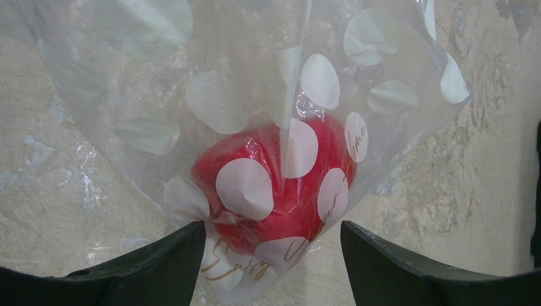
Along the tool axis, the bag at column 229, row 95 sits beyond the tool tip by 3.0 in.
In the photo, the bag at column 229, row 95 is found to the left of the gripper.
